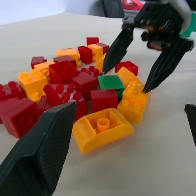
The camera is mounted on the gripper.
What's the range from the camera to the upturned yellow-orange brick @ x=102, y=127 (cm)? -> The upturned yellow-orange brick @ x=102, y=127 sits about 15.7 centimetres away.
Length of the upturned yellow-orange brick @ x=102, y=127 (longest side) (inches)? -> It's about 2.2 inches long.
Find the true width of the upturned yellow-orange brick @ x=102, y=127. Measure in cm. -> Something like 3.4 centimetres.
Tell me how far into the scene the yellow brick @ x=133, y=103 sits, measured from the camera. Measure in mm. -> It's 192 millimetres away.
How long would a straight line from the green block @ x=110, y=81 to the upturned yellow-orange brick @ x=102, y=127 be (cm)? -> Straight line: 7.4 centimetres.
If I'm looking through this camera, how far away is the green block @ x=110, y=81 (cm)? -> Looks like 21.2 centimetres.
